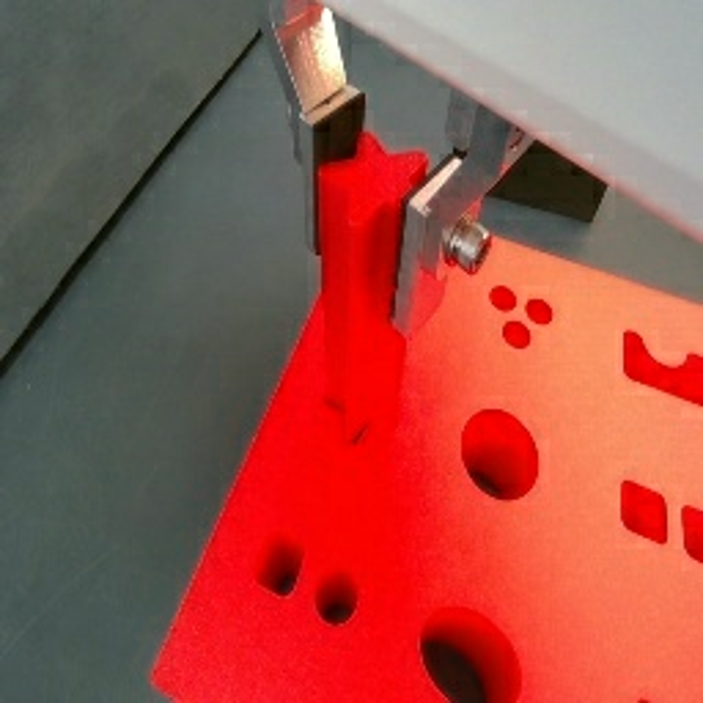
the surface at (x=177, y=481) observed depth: 0.24 m
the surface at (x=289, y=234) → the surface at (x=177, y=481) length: 0.17 m
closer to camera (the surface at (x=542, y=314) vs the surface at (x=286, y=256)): the surface at (x=542, y=314)
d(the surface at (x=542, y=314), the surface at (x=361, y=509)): 0.14 m
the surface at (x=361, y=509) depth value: 0.19 m
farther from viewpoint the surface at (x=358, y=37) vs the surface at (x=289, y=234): the surface at (x=358, y=37)
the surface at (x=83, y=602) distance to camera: 0.21 m
